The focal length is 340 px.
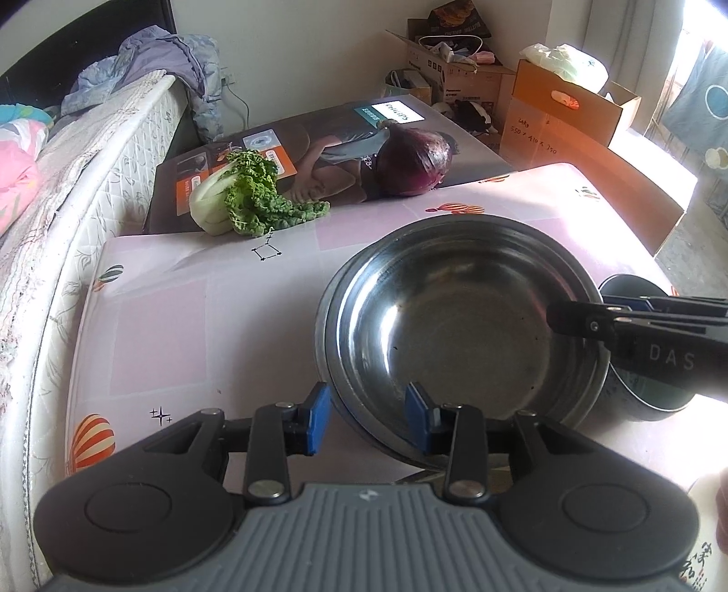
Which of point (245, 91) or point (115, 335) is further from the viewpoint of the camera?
point (245, 91)

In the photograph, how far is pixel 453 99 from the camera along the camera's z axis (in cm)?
117.4

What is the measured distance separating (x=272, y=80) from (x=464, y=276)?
1.52 metres

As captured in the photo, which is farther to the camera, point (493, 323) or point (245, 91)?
point (245, 91)

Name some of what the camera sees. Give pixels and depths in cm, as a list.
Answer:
- mattress (91, 182): 39.6 cm
- red onion (416, 159): 36.0 cm
- leafy cabbage (245, 196): 34.1 cm
- printed box (327, 150): 48.6 cm
- pink tablecloth (191, 318): 25.8 cm
- steel bowl (459, 328): 20.3 cm

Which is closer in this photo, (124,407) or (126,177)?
(124,407)

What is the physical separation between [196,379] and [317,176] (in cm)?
32.8

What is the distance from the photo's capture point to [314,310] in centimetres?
25.8

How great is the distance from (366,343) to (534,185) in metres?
0.34

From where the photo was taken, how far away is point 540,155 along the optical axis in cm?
77.8

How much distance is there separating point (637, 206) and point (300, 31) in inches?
55.98

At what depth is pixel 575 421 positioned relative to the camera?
13.5 cm

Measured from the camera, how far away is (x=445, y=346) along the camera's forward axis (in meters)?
0.20

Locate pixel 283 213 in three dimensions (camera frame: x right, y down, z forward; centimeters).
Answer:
(-9.1, -10.7, 35.9)

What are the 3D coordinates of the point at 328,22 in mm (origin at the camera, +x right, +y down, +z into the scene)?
(-161, -1249, 1070)

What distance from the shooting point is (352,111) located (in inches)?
22.32

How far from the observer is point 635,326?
119 mm

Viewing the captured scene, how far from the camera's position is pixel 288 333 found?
24.8 centimetres
